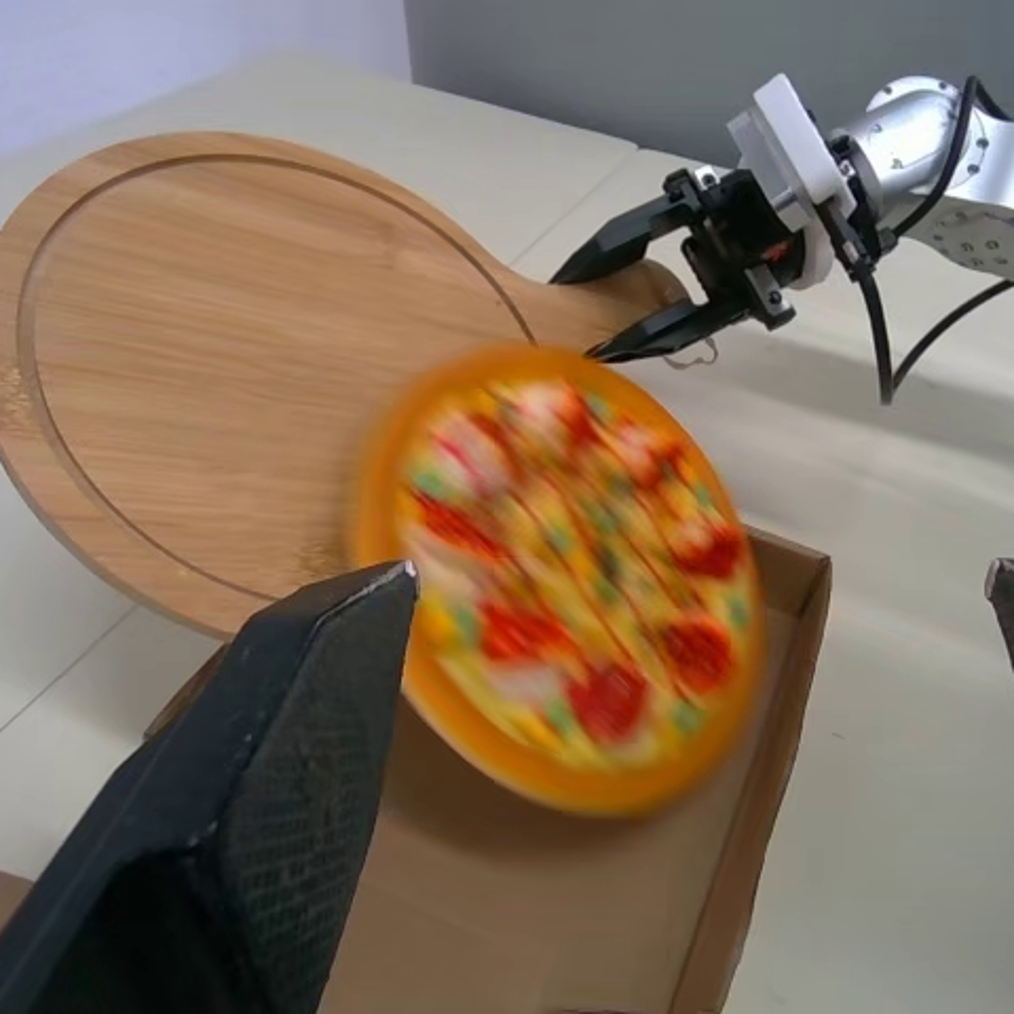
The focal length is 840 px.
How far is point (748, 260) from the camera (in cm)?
35.4
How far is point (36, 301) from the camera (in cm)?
23.6
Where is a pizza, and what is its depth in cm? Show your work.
Position in the image: (590, 611)
Opposite edges: (554, 376), (601, 768)
Apparent span = sqrt((601 - 554)**2 + (768 - 376)**2) = 395 px
Real span ~ 14.4 cm
Depth = focal length * real span / apparent span = 840 * 14.4 / 395 = 30.6 cm
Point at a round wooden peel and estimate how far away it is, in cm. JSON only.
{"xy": [203, 315], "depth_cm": 26.8}
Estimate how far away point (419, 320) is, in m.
0.325
